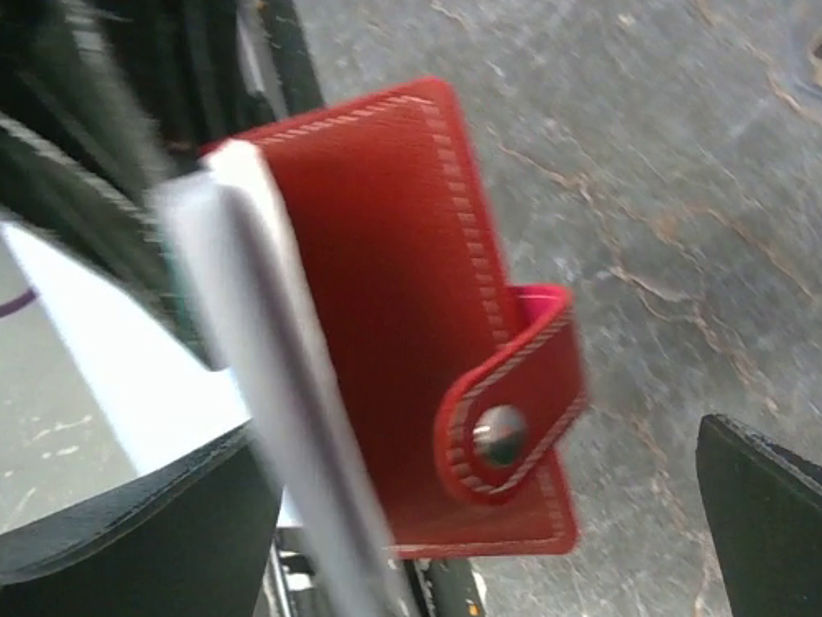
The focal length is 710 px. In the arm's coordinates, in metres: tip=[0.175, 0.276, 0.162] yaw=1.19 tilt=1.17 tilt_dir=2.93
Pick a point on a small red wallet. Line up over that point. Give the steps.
Small red wallet: pixel (454, 341)
Spot straight below the gripper: (640, 476)
Offset right in the picture ≈ -0.001 m
Offset up in the picture ≈ 0.017 m
Picture right, in the arm's axes = (cos(yaw), sin(yaw)) = (cos(1.19), sin(1.19)) = (0.372, 0.928)
Picture up, in the arm's axes = (-sin(yaw), cos(yaw)) = (-0.928, 0.372)
Move = offset right * picture right + offset up * picture up = -0.001 * (0.372, 0.928) + 0.017 * (-0.928, 0.372) = (-0.016, 0.005) m
Goal = tip + move = (0.175, 0.276) + (-0.016, 0.005) = (0.159, 0.281) m
Distance to move = sqrt((-0.016)^2 + 0.005^2) = 0.017 m
Lined up to begin with (within 0.02 m)? 0.017 < 0.02, so yes
